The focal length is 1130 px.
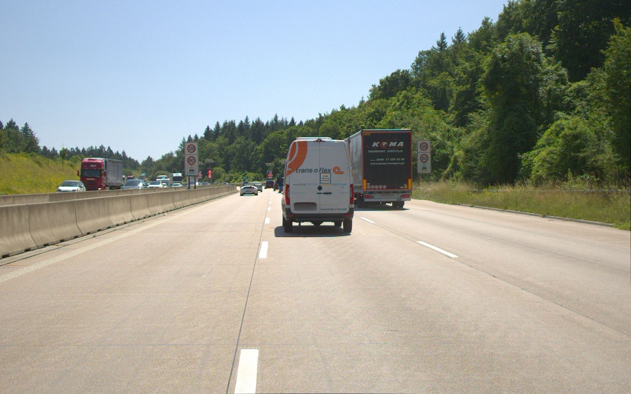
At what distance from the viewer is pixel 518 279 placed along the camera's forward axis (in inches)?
665

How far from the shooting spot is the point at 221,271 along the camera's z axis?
18365mm

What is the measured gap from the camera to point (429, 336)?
10.8 meters

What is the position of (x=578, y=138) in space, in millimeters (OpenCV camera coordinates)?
(13487, -2767, 57195)

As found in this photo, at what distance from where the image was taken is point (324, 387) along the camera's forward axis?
8.16m

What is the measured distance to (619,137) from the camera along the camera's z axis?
49.4 meters

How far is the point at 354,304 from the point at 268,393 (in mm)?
5641

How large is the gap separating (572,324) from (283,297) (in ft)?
13.1

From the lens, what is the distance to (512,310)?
13.1m

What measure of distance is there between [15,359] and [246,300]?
15.9 feet

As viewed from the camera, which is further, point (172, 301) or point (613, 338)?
point (172, 301)

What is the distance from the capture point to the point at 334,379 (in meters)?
8.53

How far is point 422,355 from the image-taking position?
9775mm

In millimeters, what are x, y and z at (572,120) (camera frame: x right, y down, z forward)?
(15587, -4313, 67759)

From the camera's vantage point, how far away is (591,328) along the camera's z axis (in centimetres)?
1136

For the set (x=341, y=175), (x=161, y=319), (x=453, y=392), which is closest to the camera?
(x=453, y=392)

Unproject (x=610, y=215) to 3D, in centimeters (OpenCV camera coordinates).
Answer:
(1001, 74, 3792)

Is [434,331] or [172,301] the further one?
[172,301]

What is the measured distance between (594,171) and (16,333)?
47.7 metres

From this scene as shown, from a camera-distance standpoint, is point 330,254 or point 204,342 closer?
point 204,342

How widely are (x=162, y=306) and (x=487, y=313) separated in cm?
381

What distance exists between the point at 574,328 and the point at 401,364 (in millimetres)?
2849

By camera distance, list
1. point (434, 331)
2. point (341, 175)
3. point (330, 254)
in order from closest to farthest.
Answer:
point (434, 331) < point (330, 254) < point (341, 175)
